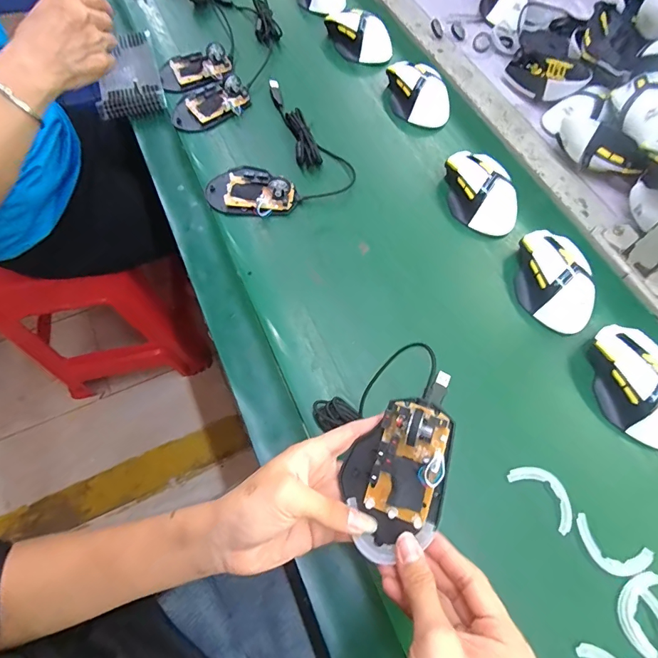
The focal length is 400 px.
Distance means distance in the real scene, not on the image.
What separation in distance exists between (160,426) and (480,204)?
96.7 centimetres

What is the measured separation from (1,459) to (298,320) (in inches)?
40.42

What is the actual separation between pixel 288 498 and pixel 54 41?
1.606ft

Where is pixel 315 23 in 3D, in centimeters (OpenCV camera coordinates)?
(-2.2, -48.3, 62.9)

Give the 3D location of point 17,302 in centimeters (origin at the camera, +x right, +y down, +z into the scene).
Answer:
(-58.3, -5.0, 74.3)

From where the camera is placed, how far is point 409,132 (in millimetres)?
542

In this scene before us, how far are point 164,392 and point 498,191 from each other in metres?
0.971

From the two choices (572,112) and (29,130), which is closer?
(29,130)

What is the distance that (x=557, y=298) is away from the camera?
414 mm

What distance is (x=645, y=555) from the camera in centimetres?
34.4

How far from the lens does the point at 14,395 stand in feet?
3.722

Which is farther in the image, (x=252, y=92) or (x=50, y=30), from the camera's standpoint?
(x=252, y=92)

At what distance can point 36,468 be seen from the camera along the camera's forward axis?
100.2 cm

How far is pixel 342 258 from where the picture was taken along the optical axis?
0.471m

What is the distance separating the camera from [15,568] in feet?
0.967

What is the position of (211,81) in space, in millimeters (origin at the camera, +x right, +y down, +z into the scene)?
(-163, -343, 551)

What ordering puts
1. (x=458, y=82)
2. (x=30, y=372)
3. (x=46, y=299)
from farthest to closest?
(x=30, y=372), (x=46, y=299), (x=458, y=82)

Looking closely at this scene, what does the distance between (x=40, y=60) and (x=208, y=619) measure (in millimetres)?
548

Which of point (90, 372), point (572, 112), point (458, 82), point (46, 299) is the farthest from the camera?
point (90, 372)

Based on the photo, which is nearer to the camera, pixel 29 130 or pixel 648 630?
pixel 648 630

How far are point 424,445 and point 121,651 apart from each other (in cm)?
28.0

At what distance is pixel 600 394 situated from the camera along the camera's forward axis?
0.398 meters

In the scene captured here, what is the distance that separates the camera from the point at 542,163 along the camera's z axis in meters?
0.524
